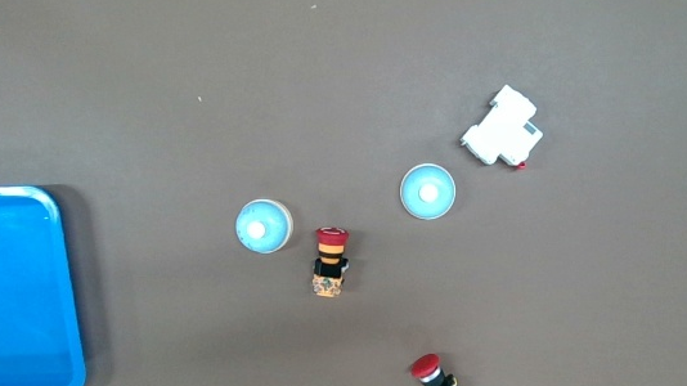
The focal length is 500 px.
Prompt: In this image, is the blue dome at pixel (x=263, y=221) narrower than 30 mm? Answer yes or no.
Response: No

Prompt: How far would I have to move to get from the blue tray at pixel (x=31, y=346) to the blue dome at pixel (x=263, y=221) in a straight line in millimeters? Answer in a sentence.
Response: I get 361 mm.

